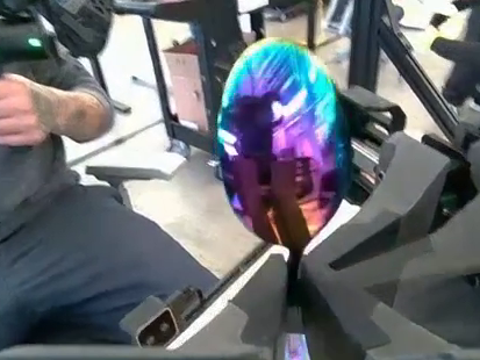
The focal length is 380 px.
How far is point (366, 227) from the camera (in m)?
0.110
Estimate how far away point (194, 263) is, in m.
0.657
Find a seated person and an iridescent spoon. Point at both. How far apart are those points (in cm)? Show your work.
Seated person: pixel (18, 232), depth ≈ 66.3 cm
Iridescent spoon: pixel (279, 138), depth ≈ 9.0 cm
Gap across the image ≈ 43.4 cm
Depth gap = 66.3 - 9.0 = 57.3 cm
Total distance = √(gap across the image² + depth gap²) = √(43.4² + 57.3²) = 71.9 cm
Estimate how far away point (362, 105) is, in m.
0.175
